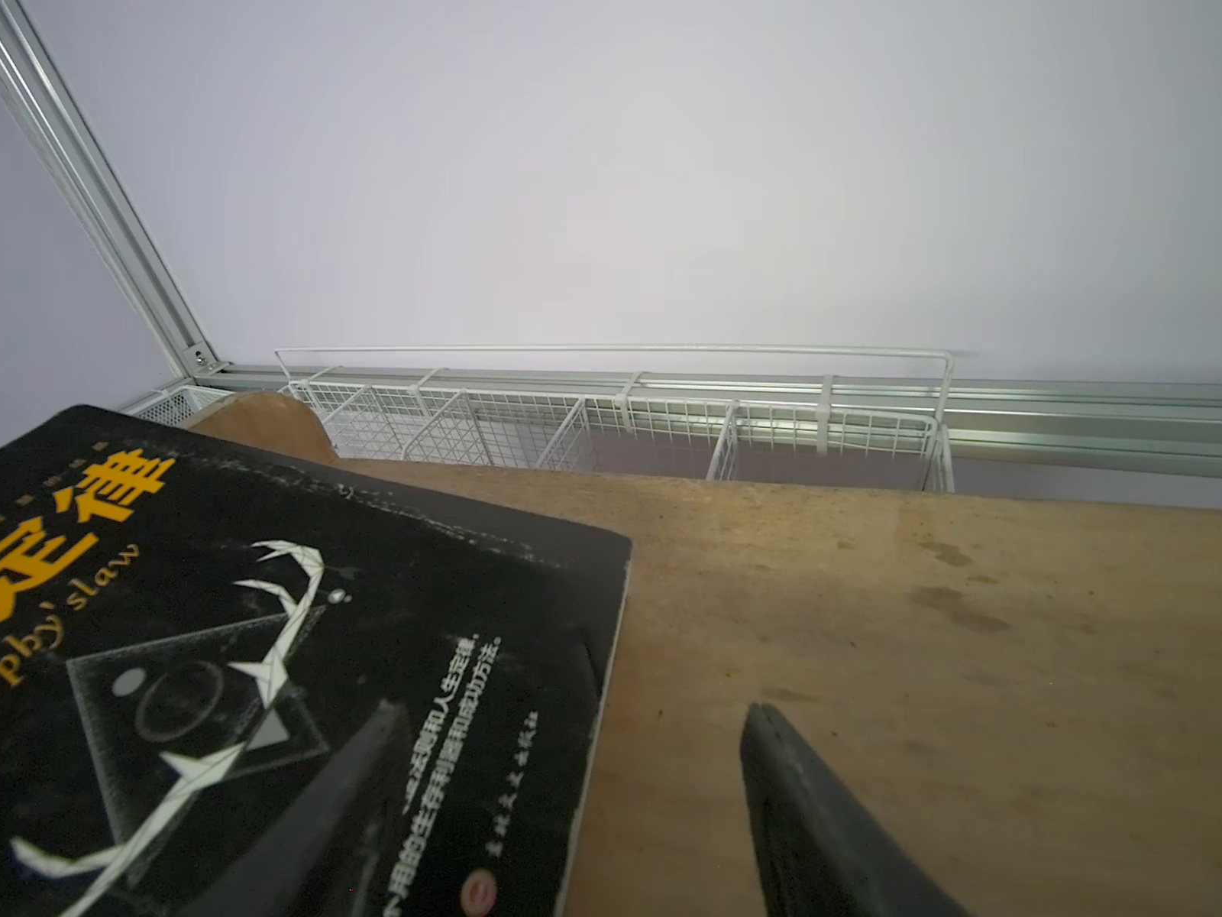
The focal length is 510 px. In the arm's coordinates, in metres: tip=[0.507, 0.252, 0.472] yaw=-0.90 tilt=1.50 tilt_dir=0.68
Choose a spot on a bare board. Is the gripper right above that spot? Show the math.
Bare board: pixel (945, 635)
Going straight down, the gripper lands at: (586, 794)
Gap right in the picture ≈ 0.097 m
Gap up in the picture ≈ 0.039 m
Picture right, in the arm's axes = (cos(yaw), sin(yaw)) = (cos(-0.90), sin(-0.90)) = (0.622, -0.783)
Picture up, in the arm's axes = (-sin(yaw), cos(yaw)) = (0.783, 0.622)
Move = gap right × picture right + gap up × picture up = 0.097 × (0.622, -0.783) + 0.039 × (0.783, 0.622) = (0.091, -0.052) m
New position = tip + move = (0.507, 0.252) + (0.091, -0.052) = (0.598, 0.200) m
Length of the move = √(0.091² + (-0.052)²) = 0.105 m
Lined up (within 0.02 m)? 0.105 ≥ 0.02, so no
